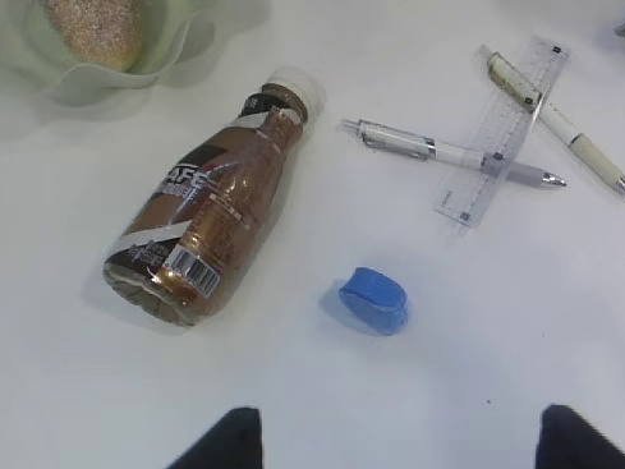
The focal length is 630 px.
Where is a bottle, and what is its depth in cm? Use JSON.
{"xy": [178, 262], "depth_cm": 30.9}
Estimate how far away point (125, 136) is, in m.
0.400
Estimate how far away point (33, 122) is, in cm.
39.9
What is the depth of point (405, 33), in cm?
44.7
